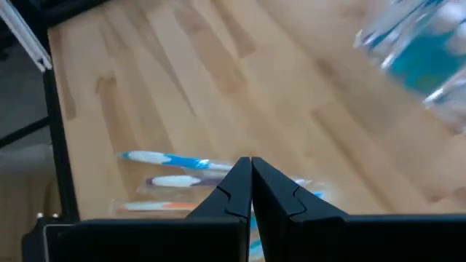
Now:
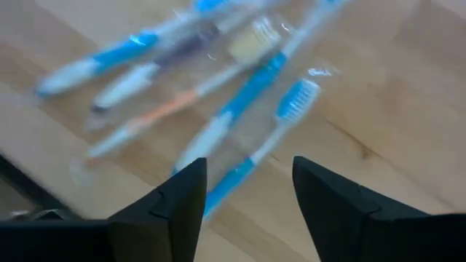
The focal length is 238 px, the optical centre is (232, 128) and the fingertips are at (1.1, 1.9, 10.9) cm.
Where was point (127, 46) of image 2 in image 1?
[189, 161]
